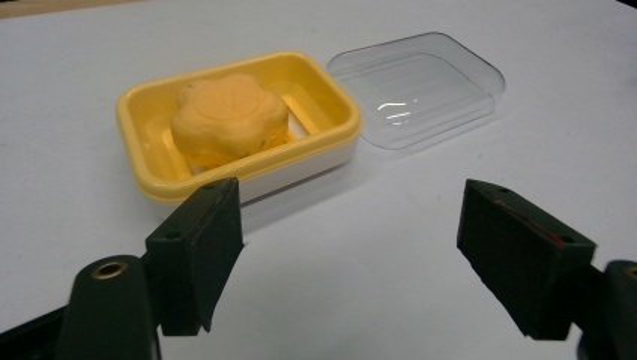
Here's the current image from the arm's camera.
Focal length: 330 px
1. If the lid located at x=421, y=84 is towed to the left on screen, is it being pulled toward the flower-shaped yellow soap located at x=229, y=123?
Yes.
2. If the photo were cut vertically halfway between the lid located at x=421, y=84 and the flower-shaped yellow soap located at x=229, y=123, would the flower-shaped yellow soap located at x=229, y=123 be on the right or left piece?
Left.
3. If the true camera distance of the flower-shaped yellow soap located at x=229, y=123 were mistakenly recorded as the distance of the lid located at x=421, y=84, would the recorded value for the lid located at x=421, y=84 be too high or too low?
Too low.
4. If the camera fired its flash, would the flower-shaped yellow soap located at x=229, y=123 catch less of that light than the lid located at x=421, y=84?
No.
